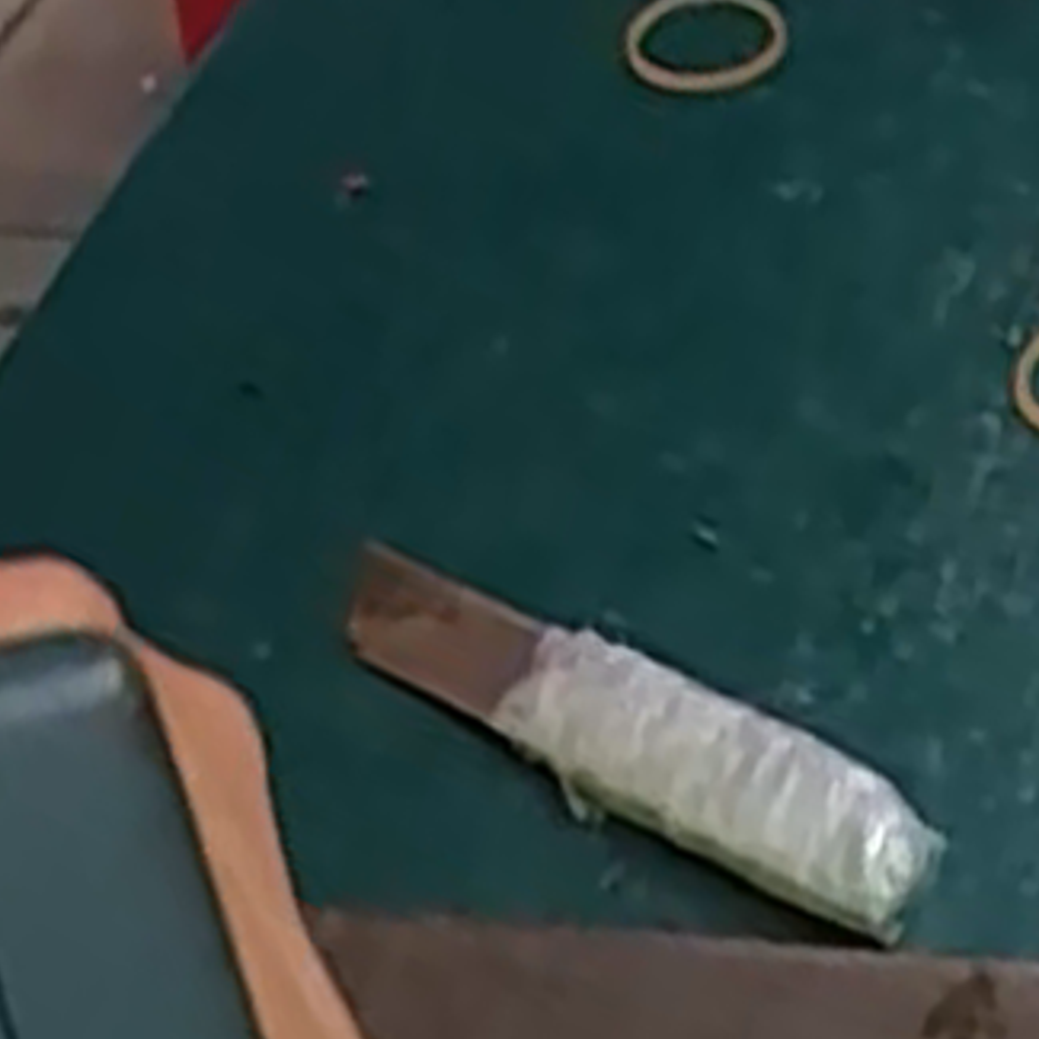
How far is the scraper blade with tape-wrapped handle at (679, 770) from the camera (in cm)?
34.2
